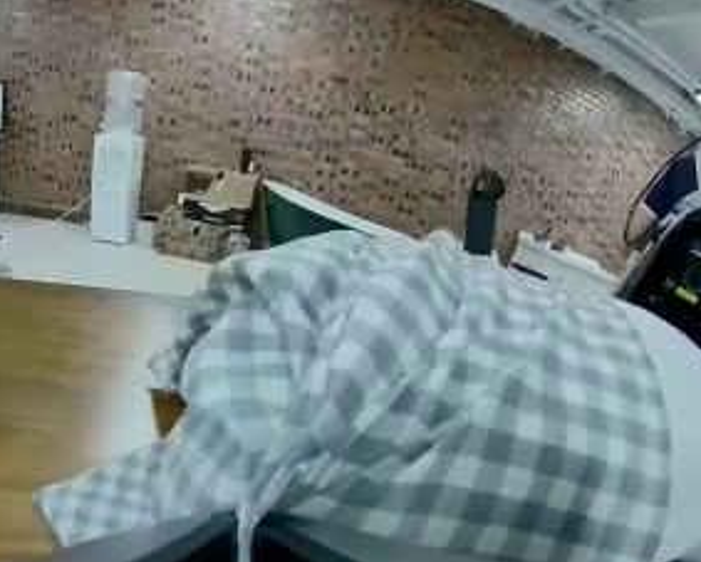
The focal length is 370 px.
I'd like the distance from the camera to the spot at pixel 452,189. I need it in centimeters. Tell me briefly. The spot at pixel 452,189 sits about 341 cm away.
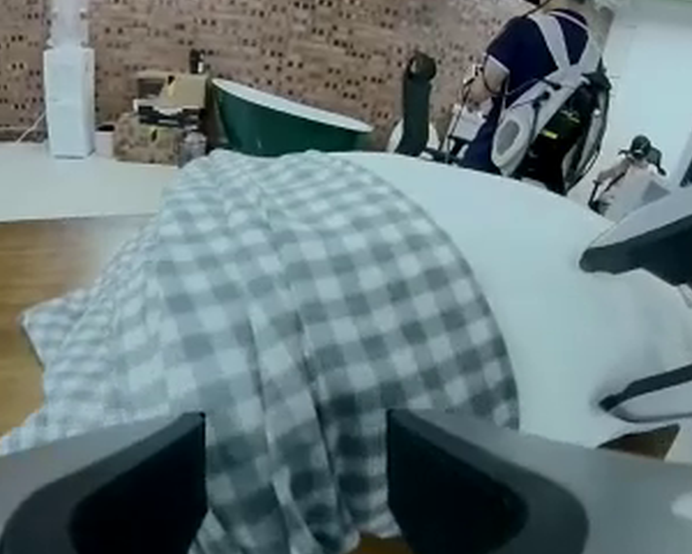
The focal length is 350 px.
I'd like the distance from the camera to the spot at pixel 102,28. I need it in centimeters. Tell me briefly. The spot at pixel 102,28 sits about 196 cm away.
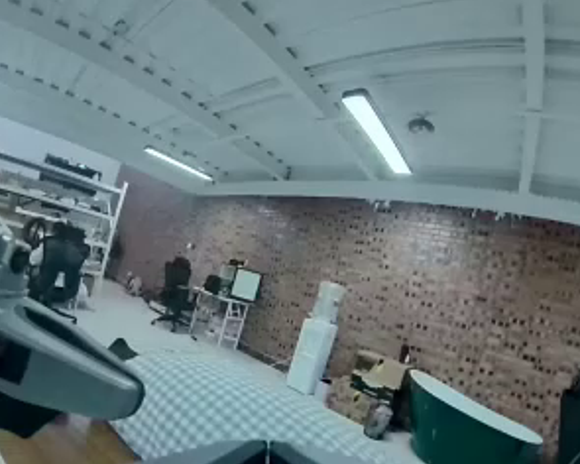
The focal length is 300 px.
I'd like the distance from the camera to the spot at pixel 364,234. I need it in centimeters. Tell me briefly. The spot at pixel 364,234 sits about 373 cm away.
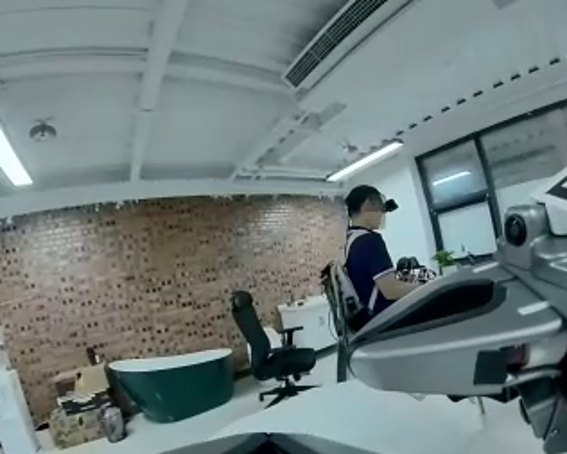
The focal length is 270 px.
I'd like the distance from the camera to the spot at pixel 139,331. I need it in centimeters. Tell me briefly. The spot at pixel 139,331 sits about 277 cm away.
